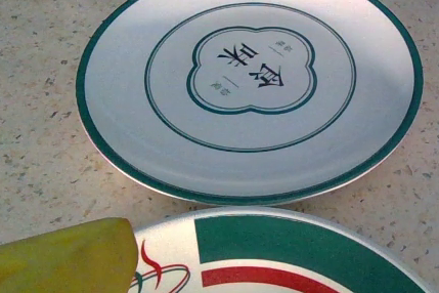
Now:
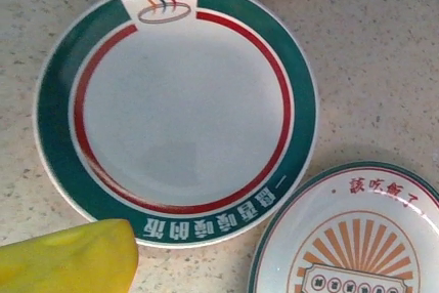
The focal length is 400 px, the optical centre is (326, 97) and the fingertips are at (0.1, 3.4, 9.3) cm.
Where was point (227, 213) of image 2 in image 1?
out of view
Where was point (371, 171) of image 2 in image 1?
out of view
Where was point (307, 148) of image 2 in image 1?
out of view
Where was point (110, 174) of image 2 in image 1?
out of view
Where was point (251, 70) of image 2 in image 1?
out of view
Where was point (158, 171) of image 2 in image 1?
out of view
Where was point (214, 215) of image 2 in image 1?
out of view
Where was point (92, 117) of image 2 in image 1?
out of view
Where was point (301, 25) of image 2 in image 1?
[394, 231]
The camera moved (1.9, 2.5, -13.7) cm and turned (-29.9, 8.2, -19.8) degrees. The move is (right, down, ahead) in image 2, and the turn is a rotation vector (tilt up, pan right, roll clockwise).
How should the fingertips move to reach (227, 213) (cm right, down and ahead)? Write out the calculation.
Same point in image 1: out of view, so can't triangulate
Depth by eye ≈ 27.2 cm
Right of the camera = (x − centre x) × depth ÷ focal length = (227 − 326) × 27.2 ÷ 400 = -6.7 cm
Down from the camera = (y − centre y) × depth ÷ focal length = (213 − 97) × 27.2 ÷ 400 = 7.9 cm
From the fingertips = (right, down, depth) − fingertips = (-6.7, 7.9, 27.2) − (0.1, 3.4, 9.3) = (-6.8, 4.5, 17.9) cm
Would closing now pinch that exact spot? no
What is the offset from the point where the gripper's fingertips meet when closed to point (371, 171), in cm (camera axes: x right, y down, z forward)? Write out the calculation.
Same point in image 1: out of view, so can't triangulate
Depth by eye ≈ 31.6 cm
Right of the camera = (x − centre x) × depth ÷ focal length = (371 − 326) × 31.6 ÷ 400 = 3.6 cm
Down from the camera = (y − centre y) × depth ÷ focal length = (171 − 97) × 31.6 ÷ 400 = 5.8 cm
From the fingertips = (right, down, depth) − fingertips = (3.6, 5.8, 31.6) − (0.1, 3.4, 9.3) = (3.5, 2.4, 22.3) cm
Would closing now pinch that exact spot? no
